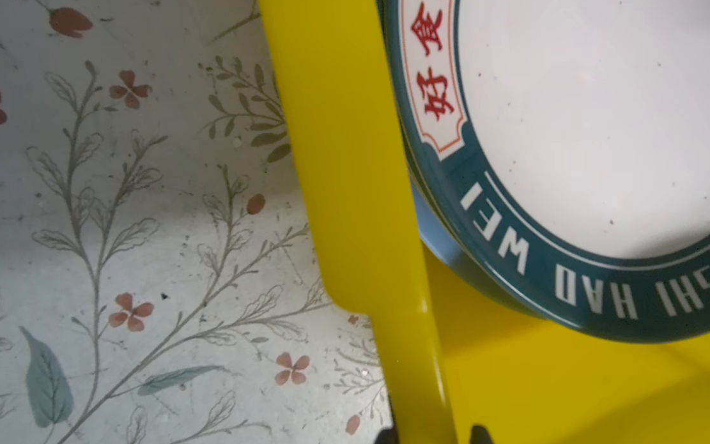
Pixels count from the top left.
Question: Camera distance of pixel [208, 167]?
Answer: 17.3 cm.

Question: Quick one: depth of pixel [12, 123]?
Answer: 16.6 cm.

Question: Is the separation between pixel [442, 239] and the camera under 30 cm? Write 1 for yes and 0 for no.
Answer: 1

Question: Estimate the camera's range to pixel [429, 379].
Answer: 8.8 cm.

